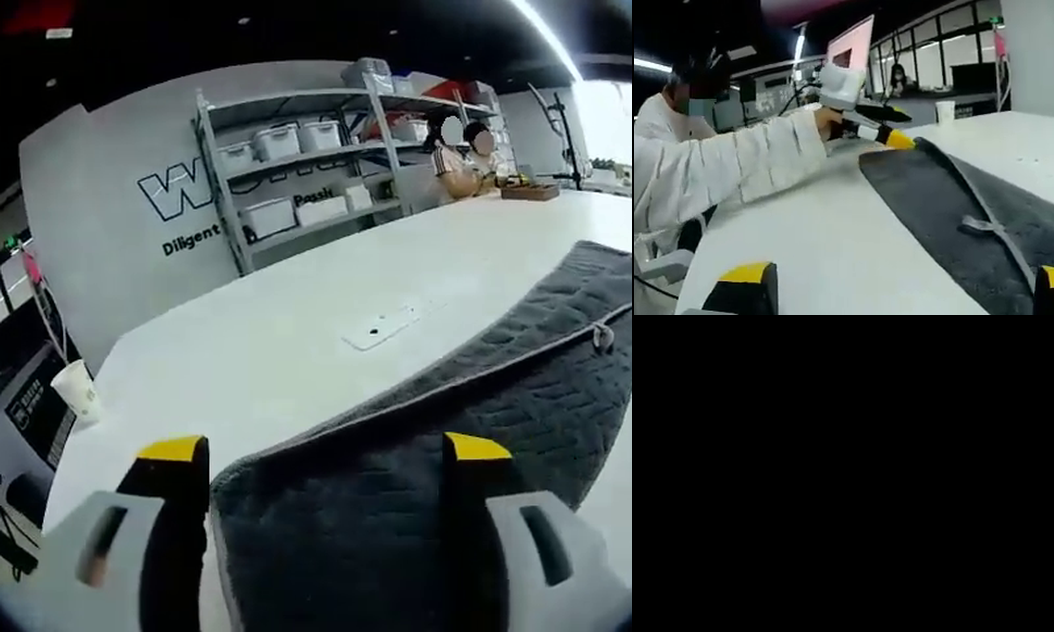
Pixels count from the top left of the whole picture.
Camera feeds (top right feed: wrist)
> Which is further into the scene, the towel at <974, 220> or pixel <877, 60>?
pixel <877, 60>
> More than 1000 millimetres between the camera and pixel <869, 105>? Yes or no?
no
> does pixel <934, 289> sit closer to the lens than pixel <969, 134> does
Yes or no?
yes
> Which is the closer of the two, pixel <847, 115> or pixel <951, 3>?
pixel <847, 115>
